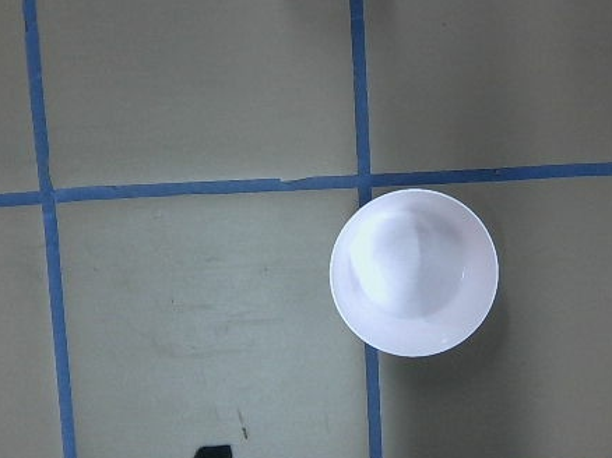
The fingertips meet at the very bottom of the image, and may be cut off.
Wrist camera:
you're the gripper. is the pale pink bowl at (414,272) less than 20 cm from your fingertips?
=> No
